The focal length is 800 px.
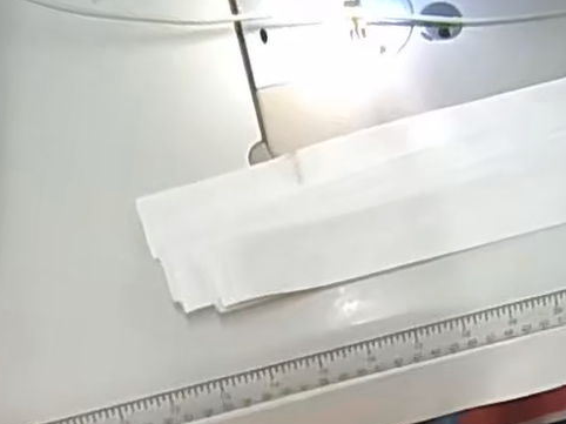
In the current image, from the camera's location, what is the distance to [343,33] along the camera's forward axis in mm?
465

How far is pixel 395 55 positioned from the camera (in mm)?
458

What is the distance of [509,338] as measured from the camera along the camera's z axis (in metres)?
0.41

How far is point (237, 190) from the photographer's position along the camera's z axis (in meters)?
0.43

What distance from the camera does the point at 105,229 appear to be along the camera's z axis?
0.43m

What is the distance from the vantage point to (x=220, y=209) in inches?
16.70

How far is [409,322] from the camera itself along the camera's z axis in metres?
0.41

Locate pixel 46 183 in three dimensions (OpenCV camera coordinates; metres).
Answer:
(-0.123, -0.014, 0.441)

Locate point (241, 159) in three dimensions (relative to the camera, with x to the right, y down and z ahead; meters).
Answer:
(-0.022, -0.028, 0.442)

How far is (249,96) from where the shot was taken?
1.491 ft

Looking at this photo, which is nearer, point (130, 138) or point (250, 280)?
point (250, 280)

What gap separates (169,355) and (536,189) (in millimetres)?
207

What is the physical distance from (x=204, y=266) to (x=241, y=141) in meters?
0.08

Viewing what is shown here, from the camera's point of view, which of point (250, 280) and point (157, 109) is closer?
point (250, 280)

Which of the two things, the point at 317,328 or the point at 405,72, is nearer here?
the point at 317,328

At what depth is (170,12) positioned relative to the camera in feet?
1.57

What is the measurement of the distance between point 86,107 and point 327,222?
14.7 centimetres

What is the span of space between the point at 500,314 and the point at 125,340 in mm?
191

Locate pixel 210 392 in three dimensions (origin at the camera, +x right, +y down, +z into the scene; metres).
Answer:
(-0.036, 0.091, 0.406)

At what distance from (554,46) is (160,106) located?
0.23m
